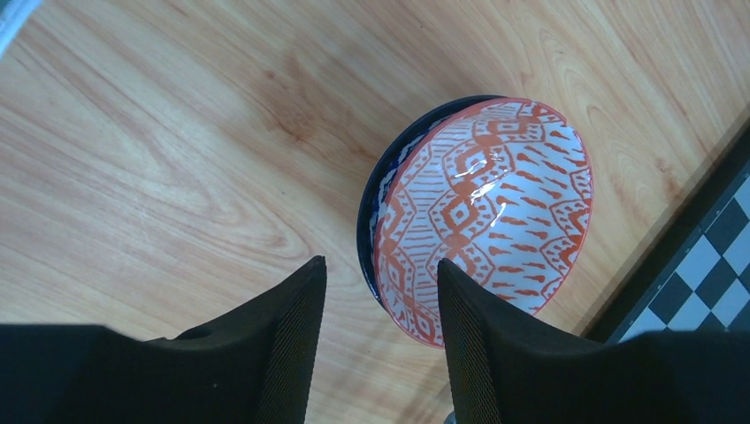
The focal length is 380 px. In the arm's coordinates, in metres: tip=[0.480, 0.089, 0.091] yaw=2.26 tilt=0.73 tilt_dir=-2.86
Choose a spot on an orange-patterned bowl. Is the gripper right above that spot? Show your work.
Orange-patterned bowl: at (485, 207)
Where the gripper would land: (375, 258)
Gap right in the picture: about 0.069 m
Gap up in the picture: about 0.013 m
Picture right, in the arm's axes = (cos(yaw), sin(yaw)) = (cos(2.26), sin(2.26)) = (-0.636, 0.772)
Picture up, in the arm's axes = (-sin(yaw), cos(yaw)) = (-0.772, -0.636)
Move = gap right * picture right + gap up * picture up = 0.069 * (-0.636, 0.772) + 0.013 * (-0.772, -0.636) = (-0.054, 0.045) m
Goal = tip + move = (0.480, 0.089) + (-0.054, 0.045) = (0.426, 0.134) m
Length of the move = sqrt((-0.054)^2 + 0.045^2) = 0.070 m
Lined up (within 0.02 m)? 0.070 >= 0.02, so no
